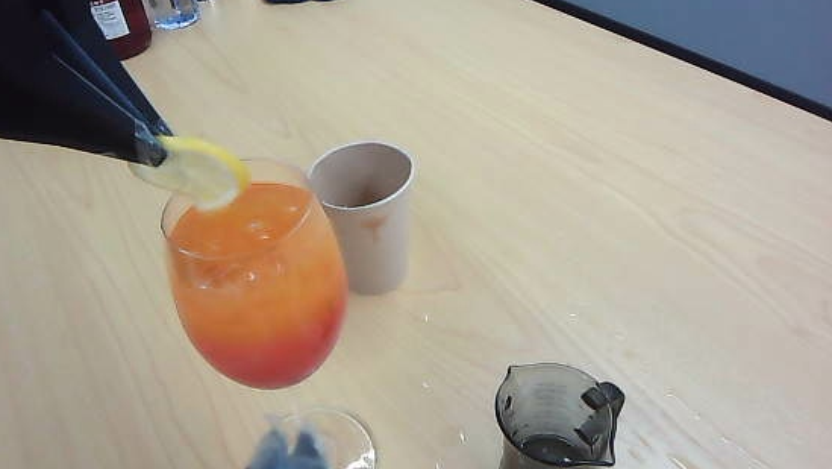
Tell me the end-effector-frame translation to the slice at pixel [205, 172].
0.060 m to the left / 0.070 m down / 0.188 m forward
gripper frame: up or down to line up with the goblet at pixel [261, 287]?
down
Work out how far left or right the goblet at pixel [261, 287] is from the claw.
0.032 m to the left
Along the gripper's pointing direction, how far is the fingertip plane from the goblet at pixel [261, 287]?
approx. 0.148 m
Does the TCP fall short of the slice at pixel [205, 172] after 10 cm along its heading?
yes
